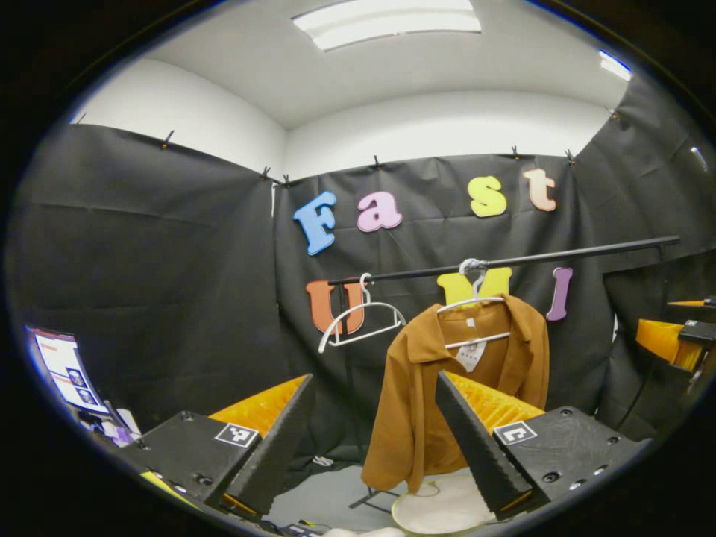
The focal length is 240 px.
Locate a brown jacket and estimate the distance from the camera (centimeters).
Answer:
(415, 403), 37.3 centimeters

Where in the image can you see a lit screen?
[65, 369]

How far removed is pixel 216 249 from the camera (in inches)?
34.67

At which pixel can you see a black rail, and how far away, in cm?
[572,253], 28.3 cm

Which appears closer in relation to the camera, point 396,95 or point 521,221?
point 521,221

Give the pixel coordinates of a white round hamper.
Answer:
[434,507]

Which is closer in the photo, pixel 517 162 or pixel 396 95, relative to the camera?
pixel 517 162

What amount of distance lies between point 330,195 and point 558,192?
117.7 cm

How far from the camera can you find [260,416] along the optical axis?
0.303ft

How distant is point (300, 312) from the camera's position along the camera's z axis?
111.9 cm

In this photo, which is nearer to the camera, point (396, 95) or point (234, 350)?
point (234, 350)

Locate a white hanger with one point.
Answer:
(471,302)

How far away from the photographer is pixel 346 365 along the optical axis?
0.721 meters

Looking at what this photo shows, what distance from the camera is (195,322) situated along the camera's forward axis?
73.4cm

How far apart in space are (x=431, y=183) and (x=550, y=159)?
72.3 centimetres

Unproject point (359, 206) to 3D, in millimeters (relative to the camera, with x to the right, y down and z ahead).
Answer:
(6, -338, 1119)

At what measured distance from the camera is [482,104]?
53.09 inches

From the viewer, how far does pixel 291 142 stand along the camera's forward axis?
1.943 metres

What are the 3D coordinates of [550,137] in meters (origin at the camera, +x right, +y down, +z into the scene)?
(1.428, -1.160, 1.085)

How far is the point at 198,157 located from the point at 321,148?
1224 millimetres

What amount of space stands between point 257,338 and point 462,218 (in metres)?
1.096

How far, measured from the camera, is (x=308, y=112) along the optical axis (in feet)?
5.920
